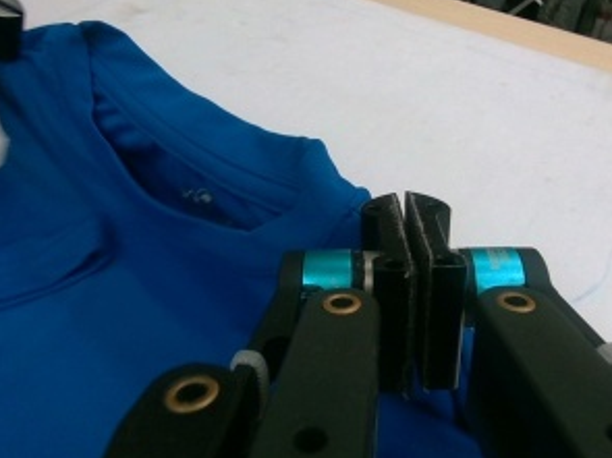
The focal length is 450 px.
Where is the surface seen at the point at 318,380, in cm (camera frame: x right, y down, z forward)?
(0.2, 1.9, 5.6)

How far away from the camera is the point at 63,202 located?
242mm

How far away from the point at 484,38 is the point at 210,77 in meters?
0.21

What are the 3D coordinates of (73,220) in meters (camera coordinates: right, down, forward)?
(-0.115, -0.004, 0.239)

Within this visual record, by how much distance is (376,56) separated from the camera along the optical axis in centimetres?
33.1

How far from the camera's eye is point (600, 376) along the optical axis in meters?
0.05

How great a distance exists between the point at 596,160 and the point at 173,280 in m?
0.23

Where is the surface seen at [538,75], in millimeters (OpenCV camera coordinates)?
(160, -106, 295)

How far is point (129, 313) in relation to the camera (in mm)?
206

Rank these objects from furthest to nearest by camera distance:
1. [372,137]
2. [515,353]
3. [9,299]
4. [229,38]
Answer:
[229,38] → [372,137] → [9,299] → [515,353]

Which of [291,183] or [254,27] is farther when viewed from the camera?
[254,27]

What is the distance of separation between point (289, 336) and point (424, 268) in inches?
1.18

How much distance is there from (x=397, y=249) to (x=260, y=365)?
0.04 metres

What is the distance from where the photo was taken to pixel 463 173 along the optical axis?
244mm

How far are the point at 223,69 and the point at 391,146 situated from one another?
5.91 inches

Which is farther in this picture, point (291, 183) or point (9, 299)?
point (9, 299)

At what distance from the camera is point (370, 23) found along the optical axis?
0.36 metres

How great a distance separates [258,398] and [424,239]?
4.6cm

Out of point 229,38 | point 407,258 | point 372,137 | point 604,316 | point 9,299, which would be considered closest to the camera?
point 407,258

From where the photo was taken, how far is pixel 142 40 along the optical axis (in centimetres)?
38.3

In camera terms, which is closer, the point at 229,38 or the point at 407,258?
the point at 407,258

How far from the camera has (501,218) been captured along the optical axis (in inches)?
8.67

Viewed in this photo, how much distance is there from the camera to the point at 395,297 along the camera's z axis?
84mm
